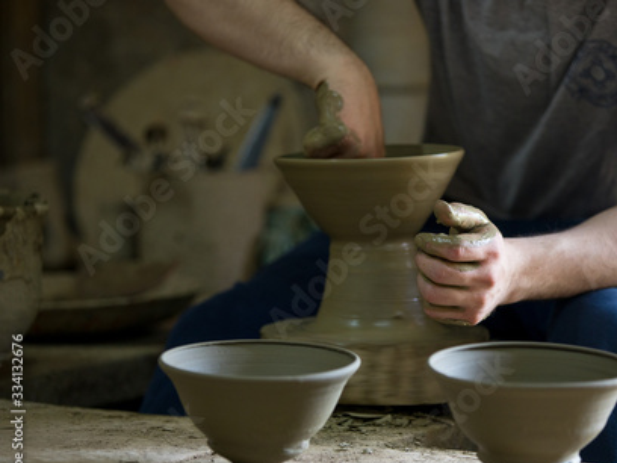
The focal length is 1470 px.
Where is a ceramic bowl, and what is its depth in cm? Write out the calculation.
Location: (531, 403)
Edge pixels: (448, 400), (614, 404)
Span in pixels = sqrt((614 - 448)^2 + (404 - 400)^2) = 166 px
Actual span: about 13.5 cm
Depth = focal length * actual span / span in pixels = 1470 * 13.5 / 166 = 119.5 cm
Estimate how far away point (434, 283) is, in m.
1.370
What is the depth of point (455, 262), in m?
1.358
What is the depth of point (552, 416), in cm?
117.3
